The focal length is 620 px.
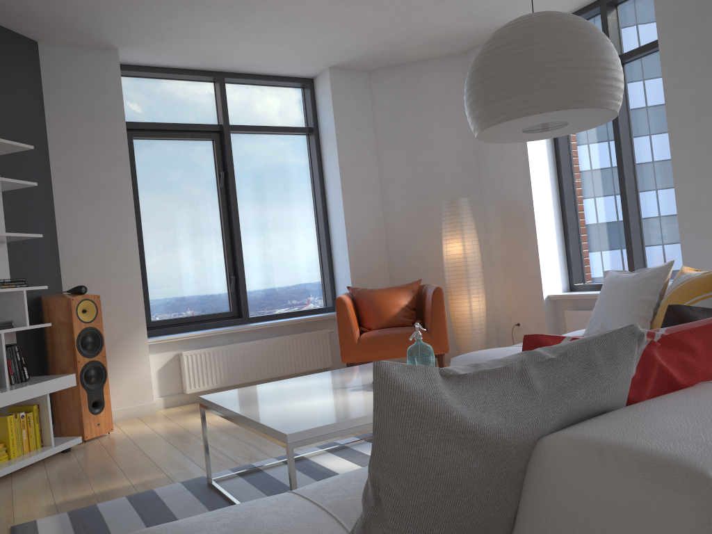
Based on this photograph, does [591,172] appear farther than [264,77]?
No

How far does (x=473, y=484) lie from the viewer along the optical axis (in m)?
0.85

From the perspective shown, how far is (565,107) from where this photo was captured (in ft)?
7.09

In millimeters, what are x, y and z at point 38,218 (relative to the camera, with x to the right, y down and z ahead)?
(-2354, -358, 4573)

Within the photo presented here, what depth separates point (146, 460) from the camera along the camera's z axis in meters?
3.63

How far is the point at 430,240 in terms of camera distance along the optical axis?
612cm

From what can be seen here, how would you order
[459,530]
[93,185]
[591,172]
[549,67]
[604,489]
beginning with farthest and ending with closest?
[591,172]
[93,185]
[549,67]
[459,530]
[604,489]

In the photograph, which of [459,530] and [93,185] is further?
[93,185]

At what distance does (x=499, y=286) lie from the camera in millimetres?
5875

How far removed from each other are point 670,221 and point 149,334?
440cm

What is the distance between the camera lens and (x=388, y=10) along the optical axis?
15.9ft

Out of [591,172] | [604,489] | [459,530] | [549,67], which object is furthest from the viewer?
[591,172]

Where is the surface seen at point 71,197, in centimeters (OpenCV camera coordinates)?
(-221, -54, 481)

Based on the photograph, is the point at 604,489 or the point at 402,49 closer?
the point at 604,489

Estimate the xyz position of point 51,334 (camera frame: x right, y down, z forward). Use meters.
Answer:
(-2.12, 0.47, 4.31)

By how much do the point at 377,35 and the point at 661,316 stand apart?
343 centimetres

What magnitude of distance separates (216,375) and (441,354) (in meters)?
1.95

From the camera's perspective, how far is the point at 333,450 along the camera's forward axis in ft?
11.1

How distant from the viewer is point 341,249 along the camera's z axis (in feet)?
20.1

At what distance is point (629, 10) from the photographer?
4.97 m

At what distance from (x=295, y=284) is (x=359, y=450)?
306cm

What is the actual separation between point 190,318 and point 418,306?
2.09m

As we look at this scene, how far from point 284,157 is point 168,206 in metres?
1.29
